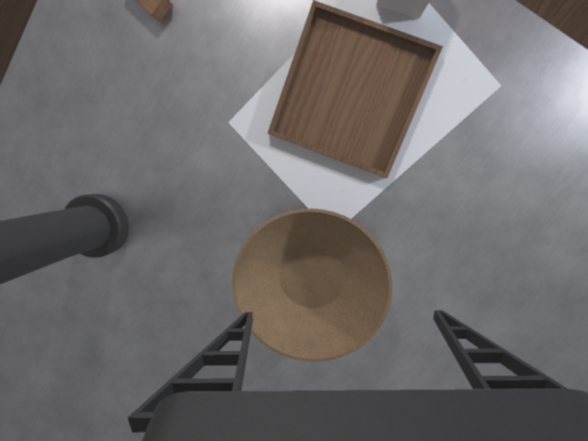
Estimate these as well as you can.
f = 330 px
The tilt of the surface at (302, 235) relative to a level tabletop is 36 degrees.
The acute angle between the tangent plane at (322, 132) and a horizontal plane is 0 degrees.
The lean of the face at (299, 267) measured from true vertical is 90 degrees.
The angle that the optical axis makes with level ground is 79 degrees.
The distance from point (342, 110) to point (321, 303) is 26 centimeters.
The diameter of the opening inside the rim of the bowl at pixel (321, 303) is 19 centimeters.
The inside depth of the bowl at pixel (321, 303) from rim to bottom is 4 centimeters.
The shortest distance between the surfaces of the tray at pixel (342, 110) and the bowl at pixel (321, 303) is 7 centimeters.
